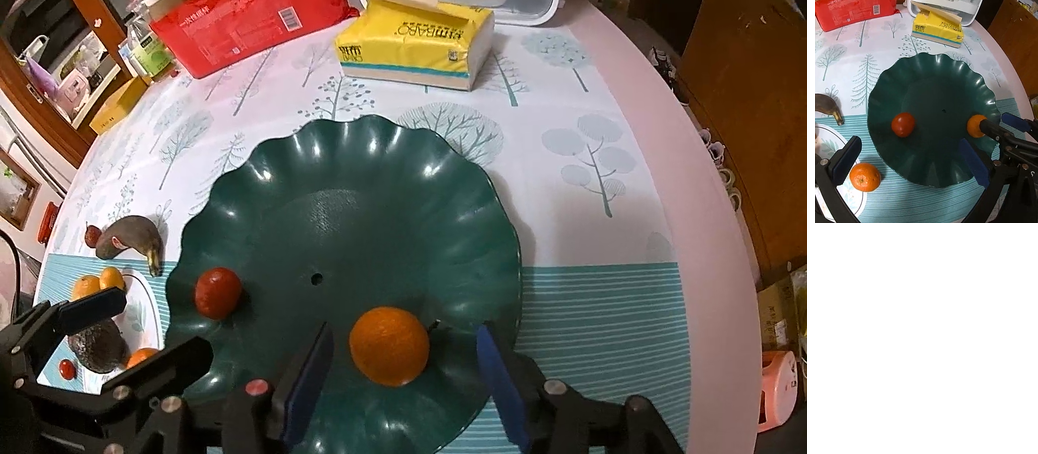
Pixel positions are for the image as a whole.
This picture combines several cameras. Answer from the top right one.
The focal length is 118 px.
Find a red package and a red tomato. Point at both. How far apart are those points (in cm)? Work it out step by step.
Red package: pixel (855, 10), depth ≈ 25.7 cm
Red tomato: pixel (903, 124), depth ≈ 15.8 cm
Difference in the image plane ≈ 36.5 cm
Depth difference = 25.7 − 15.8 = 9.9 cm
Total distance = √(difference in the image plane² + depth difference²) = √(36.5² + 9.9²) = 37.8 cm
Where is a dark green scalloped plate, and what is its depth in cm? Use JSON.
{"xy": [929, 74], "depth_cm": 22.3}
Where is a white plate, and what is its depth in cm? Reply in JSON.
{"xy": [833, 142], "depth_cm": 16.4}
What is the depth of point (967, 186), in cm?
15.2
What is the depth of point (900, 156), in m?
0.155
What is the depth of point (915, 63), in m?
0.214
